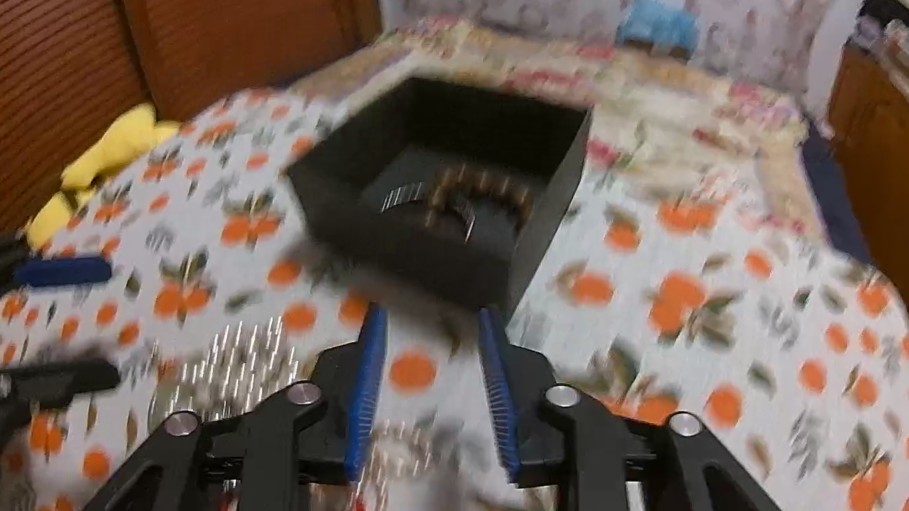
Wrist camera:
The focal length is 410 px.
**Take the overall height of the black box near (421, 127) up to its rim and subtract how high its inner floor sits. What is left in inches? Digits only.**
2.0

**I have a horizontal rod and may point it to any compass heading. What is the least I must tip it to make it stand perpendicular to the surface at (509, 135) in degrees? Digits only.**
12

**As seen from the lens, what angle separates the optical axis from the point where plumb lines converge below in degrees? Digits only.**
41

